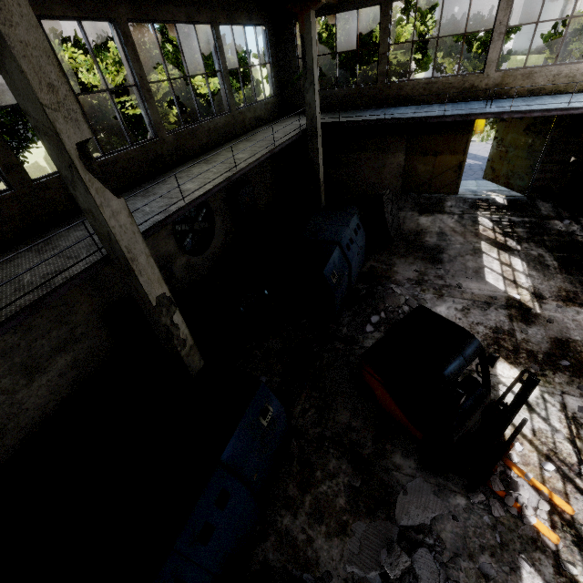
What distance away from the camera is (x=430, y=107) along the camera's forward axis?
12266 millimetres

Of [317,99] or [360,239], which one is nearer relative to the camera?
[360,239]

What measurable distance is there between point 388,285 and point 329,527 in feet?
21.1

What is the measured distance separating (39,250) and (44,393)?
359 cm

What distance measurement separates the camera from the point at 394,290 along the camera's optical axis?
893 centimetres

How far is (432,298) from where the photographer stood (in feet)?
30.0

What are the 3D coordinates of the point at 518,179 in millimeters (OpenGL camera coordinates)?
(10776, 5291, -13820)

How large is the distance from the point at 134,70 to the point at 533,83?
45.8ft

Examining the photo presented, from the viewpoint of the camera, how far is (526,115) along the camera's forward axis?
32.8 ft

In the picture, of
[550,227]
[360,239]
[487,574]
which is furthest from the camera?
[550,227]

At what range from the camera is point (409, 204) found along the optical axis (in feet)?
47.6

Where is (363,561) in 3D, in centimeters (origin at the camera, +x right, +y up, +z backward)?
(114, -431, -465)

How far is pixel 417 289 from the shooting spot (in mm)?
9539

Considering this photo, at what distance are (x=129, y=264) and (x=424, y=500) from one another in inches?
262

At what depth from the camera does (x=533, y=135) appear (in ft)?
41.7

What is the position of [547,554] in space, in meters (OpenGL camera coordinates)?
(3.92, -4.03, -4.47)

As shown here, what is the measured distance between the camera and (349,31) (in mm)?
15906

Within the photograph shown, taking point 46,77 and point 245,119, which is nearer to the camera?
point 46,77

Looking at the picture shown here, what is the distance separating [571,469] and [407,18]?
126ft

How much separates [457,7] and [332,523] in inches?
2641

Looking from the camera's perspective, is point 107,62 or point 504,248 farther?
point 107,62

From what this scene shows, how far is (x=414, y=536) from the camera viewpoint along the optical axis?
481 cm

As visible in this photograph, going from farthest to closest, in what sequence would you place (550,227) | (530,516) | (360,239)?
(550,227)
(360,239)
(530,516)
